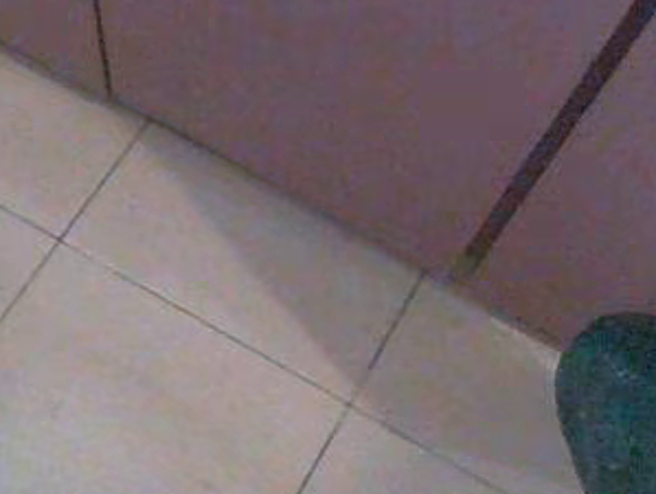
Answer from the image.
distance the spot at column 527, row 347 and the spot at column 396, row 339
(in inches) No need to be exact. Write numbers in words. five inches
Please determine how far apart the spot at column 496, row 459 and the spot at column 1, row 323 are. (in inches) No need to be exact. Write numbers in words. eighteen inches
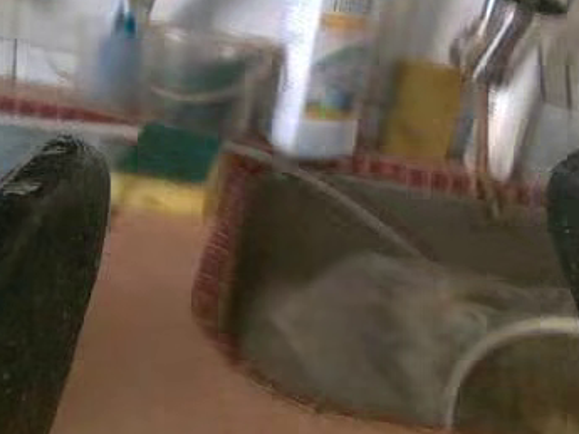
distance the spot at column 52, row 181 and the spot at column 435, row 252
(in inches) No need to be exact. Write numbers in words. twenty-three inches
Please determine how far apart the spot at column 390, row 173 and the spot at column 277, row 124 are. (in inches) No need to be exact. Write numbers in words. five inches
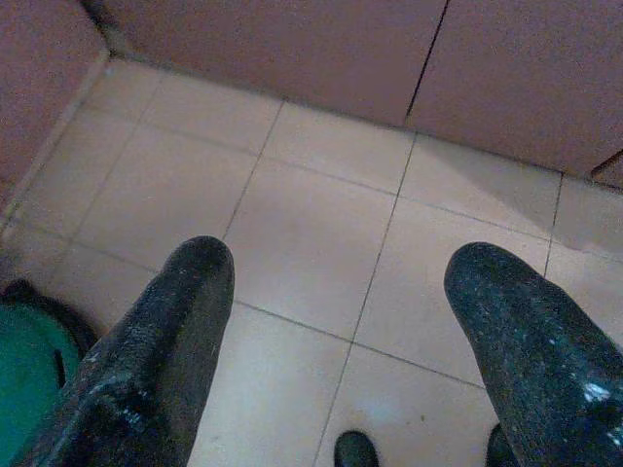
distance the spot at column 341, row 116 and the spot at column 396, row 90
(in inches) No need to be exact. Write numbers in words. seven inches
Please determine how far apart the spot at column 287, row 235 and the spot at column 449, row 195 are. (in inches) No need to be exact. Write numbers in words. thirteen inches
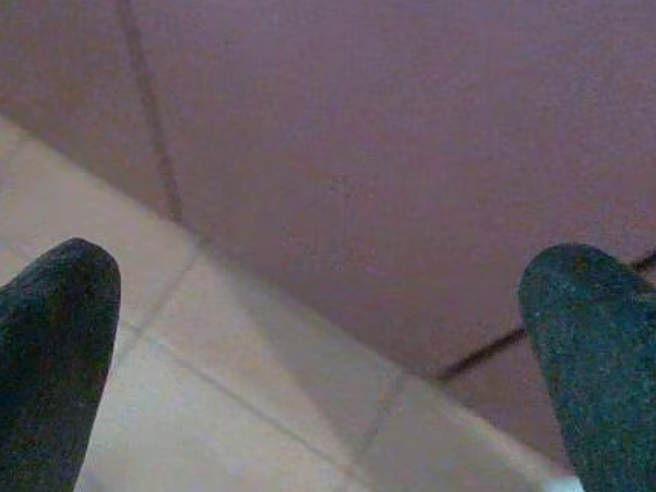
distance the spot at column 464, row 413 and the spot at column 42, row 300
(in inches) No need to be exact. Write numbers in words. twenty-nine inches
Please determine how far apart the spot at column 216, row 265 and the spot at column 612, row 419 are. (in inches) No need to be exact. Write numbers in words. thirty inches
